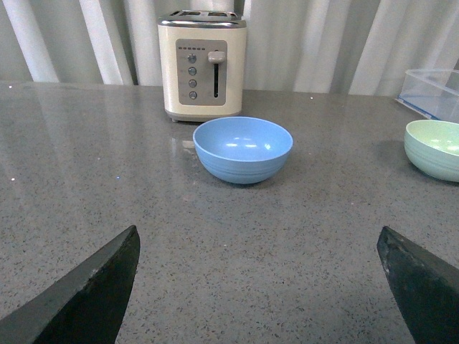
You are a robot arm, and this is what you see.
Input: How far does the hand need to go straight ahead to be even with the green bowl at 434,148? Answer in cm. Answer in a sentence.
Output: Measured along the approach axis, the fingertips are short of the green bowl at 434,148 by 28 cm.
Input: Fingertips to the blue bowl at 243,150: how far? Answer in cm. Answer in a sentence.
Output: The gap between the jaw tips and the blue bowl at 243,150 is about 35 cm.
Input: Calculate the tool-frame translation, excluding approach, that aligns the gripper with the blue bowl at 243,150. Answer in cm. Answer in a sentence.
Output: To center the blue bowl at 243,150 on the tool axis, the gripper moves 1 cm to the right and 12 cm down.
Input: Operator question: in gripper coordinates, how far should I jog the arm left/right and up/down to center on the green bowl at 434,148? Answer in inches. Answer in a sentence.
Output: Aligning the claw with the green bowl at 434,148 in the gripper's own frame takes 11 in to the right and 4 in down.
